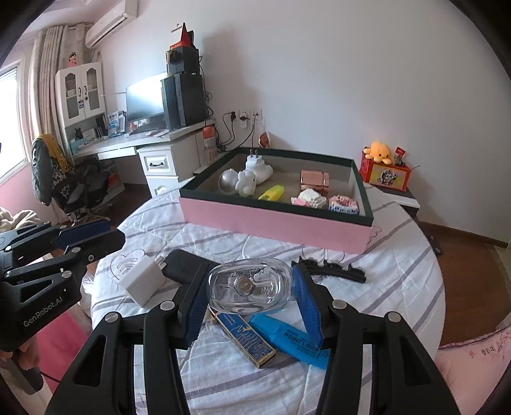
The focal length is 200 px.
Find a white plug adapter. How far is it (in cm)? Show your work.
Location: (257, 166)
Edge pixels: (250, 155), (266, 179)
Apparent size = √((266 - 250)² + (179 - 155)²) = 29 px
True size ≈ 5.8 cm
Depth = focal length · true size / apparent size = 200 · 5.8 / 29 = 40.0 cm
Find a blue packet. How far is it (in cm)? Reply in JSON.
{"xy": [294, 343], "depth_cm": 13.8}
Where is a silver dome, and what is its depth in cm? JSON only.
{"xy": [228, 182], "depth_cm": 33.7}
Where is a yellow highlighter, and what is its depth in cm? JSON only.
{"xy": [271, 193], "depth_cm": 32.7}
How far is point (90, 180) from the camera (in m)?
1.374
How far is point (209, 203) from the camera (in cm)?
27.0
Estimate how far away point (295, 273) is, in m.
0.105
